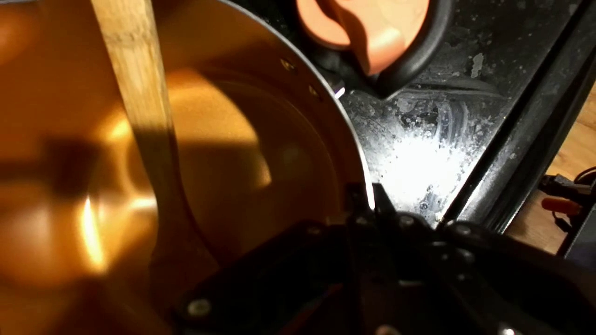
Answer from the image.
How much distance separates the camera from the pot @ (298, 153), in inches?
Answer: 7.8 in
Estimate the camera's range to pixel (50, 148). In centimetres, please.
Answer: 19.8 cm
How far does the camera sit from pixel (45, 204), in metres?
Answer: 0.200 m
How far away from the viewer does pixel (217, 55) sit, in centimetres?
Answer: 18.1 cm
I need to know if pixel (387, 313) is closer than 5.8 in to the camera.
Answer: Yep
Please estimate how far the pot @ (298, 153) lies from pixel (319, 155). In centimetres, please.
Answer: 1.3 cm
